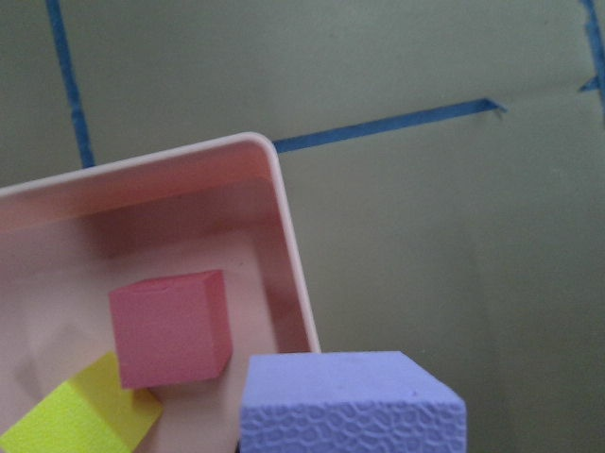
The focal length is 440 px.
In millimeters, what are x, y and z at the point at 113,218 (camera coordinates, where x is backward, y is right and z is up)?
(-334, -145, 5)

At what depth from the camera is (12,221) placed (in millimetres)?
303

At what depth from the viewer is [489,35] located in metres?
0.332

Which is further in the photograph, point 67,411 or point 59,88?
point 59,88

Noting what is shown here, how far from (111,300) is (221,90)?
17.3 centimetres

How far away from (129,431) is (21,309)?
0.438ft

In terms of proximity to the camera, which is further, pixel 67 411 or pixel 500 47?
pixel 500 47

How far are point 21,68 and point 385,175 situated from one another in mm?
293

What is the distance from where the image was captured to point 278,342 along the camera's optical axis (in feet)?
1.089

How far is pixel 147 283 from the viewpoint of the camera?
0.999ft

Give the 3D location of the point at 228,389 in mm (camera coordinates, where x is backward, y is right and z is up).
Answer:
(-332, -57, -125)

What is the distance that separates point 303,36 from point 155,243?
0.195 m

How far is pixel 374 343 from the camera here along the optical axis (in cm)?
33.3

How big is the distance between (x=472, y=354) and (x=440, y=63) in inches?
8.78

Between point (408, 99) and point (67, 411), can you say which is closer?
point (67, 411)

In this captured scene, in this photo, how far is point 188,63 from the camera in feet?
1.101

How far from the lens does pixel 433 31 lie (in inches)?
13.09

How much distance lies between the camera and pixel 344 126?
0.334m

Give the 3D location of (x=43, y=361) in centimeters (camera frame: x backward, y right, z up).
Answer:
(-33.4, -19.9, -10.5)

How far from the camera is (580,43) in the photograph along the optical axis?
330 mm

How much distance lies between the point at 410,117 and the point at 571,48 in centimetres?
13.3
